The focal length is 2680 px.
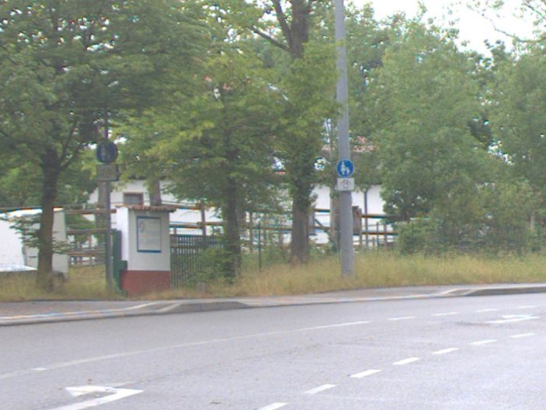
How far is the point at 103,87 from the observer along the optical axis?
4967cm

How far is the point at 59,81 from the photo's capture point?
42757mm

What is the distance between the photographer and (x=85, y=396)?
22274 mm

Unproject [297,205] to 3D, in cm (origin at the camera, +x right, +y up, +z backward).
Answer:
(58, 0, -6552)

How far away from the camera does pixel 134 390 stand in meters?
23.6

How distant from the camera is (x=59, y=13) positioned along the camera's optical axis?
152 ft

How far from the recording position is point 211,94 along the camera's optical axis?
192 feet

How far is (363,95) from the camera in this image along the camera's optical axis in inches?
2493

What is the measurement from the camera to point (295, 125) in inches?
2345

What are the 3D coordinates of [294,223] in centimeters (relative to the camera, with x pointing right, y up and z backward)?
(59, -48, -7128)

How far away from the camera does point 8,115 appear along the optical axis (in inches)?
1669
